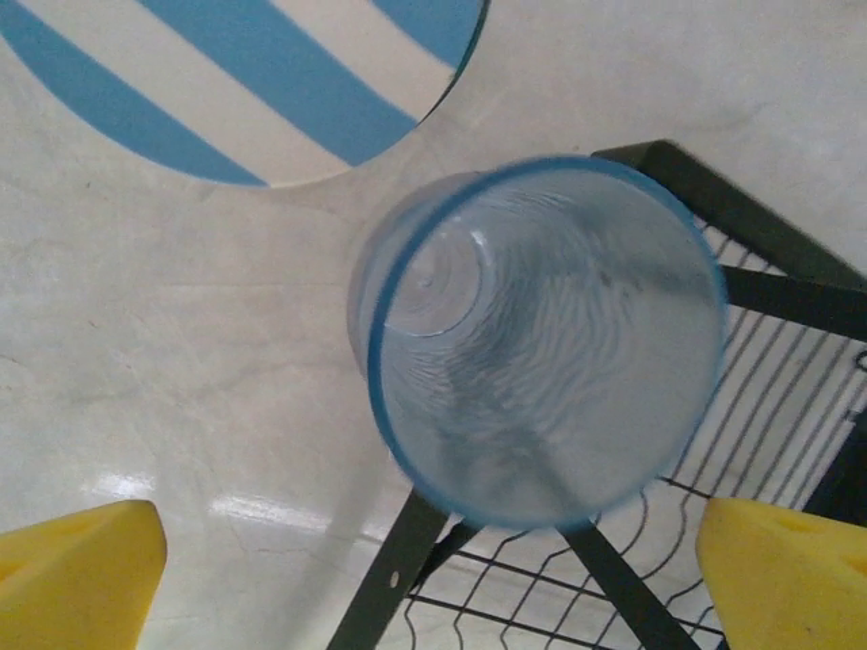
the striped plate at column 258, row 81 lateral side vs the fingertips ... Left.
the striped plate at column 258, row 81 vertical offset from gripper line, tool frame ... Up: 7 centimetres.
